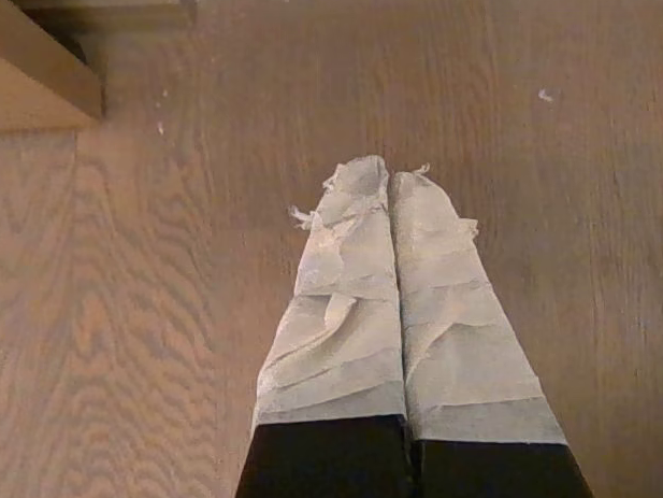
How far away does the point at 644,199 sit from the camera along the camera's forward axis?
0.61 m

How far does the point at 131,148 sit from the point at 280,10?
0.606 ft

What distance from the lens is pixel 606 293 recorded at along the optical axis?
0.61 metres

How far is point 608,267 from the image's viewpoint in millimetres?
610

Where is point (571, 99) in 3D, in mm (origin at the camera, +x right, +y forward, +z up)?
(211, 620, 133)

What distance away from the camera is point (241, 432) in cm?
60.2

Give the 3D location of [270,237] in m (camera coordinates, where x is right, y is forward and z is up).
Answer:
(-0.055, 0.613, 0.011)

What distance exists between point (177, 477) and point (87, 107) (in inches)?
12.71

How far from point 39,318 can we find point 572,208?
47.6cm

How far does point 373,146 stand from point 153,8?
227mm

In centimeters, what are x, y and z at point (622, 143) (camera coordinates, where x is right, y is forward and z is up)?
(25.5, 61.6, 9.3)

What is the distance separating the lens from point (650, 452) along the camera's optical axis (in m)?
0.60

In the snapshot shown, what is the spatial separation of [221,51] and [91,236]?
0.665 feet

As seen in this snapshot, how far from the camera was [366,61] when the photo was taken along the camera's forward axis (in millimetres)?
625

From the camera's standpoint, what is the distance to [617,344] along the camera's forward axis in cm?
60.6

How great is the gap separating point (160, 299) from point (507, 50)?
0.38m

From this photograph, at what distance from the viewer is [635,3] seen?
624mm

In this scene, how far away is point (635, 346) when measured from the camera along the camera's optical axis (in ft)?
1.99
